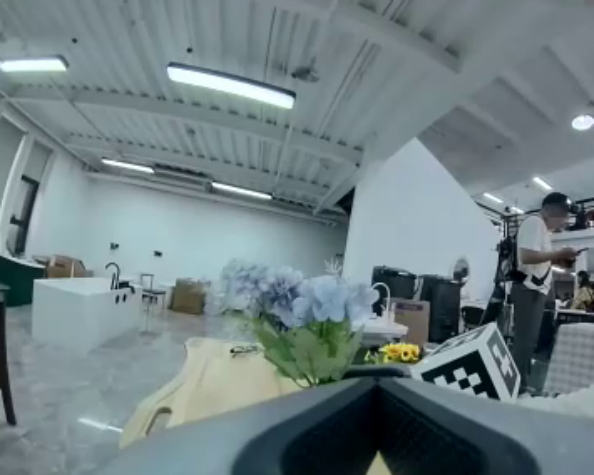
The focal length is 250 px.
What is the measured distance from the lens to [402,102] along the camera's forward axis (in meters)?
2.219

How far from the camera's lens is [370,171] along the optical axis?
9.935 feet

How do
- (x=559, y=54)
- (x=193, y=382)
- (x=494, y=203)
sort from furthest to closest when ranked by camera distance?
1. (x=494, y=203)
2. (x=559, y=54)
3. (x=193, y=382)

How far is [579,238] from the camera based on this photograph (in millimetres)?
3717

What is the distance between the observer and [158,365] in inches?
97.23

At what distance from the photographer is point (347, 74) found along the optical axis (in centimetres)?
210.4

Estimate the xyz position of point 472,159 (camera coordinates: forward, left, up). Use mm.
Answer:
(7144, -5882, 2858)

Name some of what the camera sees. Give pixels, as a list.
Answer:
- flowers (297, 313)

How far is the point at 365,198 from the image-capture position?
119.85 inches

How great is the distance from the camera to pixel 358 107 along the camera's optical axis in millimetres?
2517

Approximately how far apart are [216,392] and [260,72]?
8.707 feet

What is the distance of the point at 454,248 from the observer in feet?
12.788

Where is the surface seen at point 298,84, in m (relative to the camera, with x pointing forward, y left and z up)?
(2.404, 0.049, 1.538)

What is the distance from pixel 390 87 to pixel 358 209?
4.888 feet

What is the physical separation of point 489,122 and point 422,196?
4.565m

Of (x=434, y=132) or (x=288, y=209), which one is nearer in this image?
(x=288, y=209)

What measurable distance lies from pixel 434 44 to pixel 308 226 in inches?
164.81

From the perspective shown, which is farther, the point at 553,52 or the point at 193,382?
the point at 553,52
